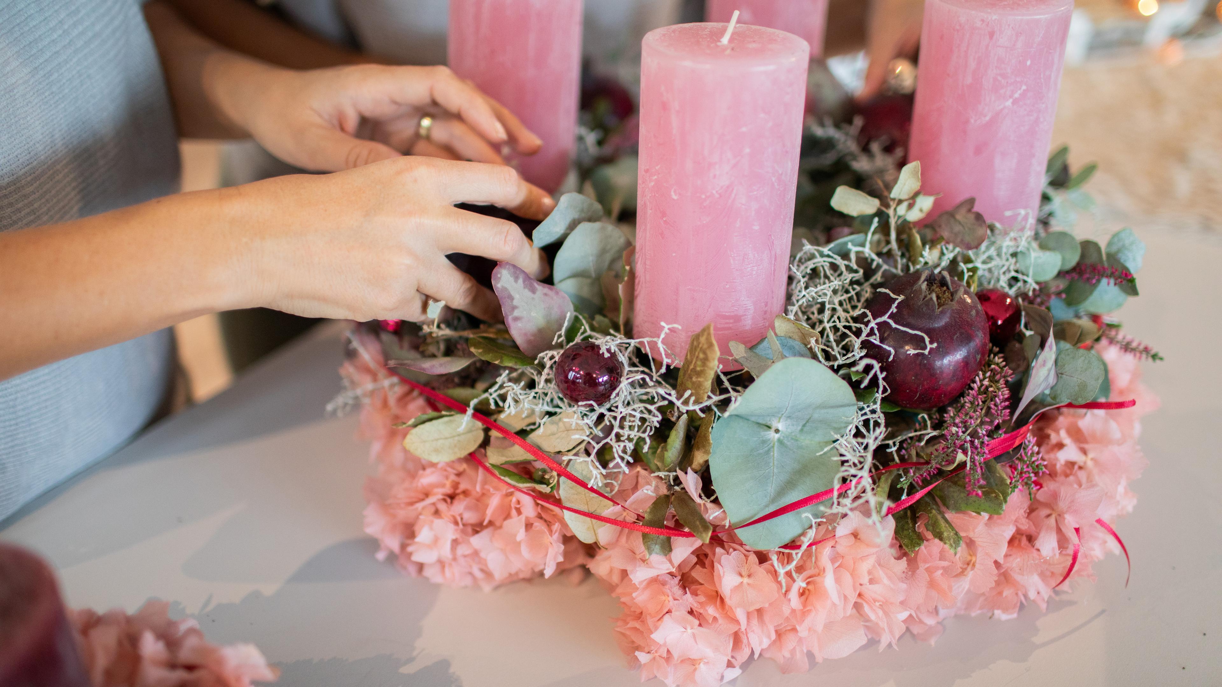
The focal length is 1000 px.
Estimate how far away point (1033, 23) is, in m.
0.450
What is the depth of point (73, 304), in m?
0.401
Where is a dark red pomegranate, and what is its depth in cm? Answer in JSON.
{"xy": [942, 333], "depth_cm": 41.8}
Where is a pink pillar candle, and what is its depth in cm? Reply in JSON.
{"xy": [716, 180], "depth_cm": 40.8}
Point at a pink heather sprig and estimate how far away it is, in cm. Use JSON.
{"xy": [975, 422], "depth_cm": 42.2}
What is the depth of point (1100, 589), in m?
0.482
